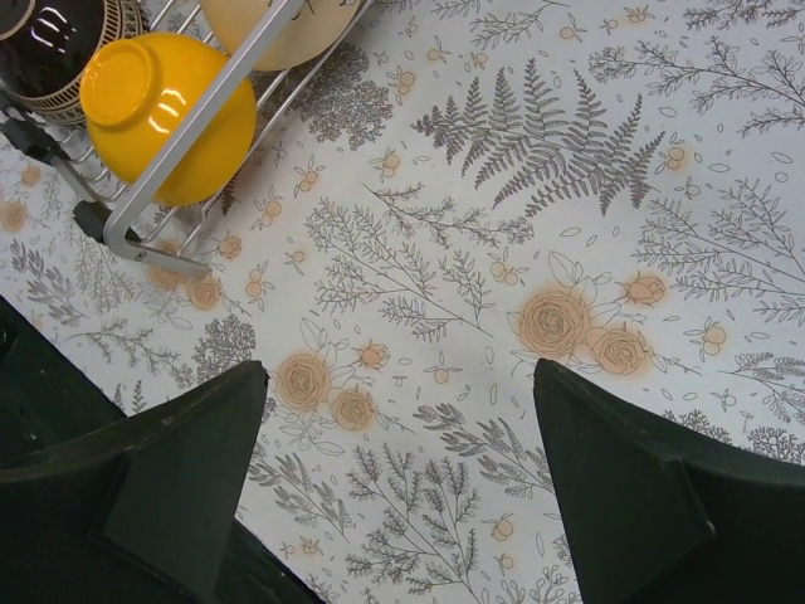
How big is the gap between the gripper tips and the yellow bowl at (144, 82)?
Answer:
Roughly 9.5 in
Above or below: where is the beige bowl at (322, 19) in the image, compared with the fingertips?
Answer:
Above
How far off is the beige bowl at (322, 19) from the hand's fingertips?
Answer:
Roughly 9.6 in
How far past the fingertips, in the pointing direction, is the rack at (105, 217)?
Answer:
Roughly 6.0 in
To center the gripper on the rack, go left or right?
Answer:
Left
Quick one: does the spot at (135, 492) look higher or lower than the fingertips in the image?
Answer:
Lower
